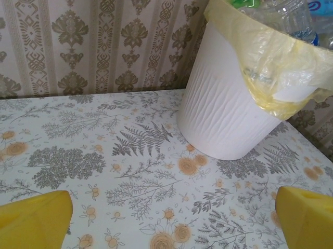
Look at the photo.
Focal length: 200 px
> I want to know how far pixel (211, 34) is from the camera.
around 36.1 centimeters
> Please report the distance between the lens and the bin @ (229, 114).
around 39.2 centimeters
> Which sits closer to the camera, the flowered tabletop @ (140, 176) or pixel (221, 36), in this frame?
pixel (221, 36)
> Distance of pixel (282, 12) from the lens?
around 28.2 centimeters
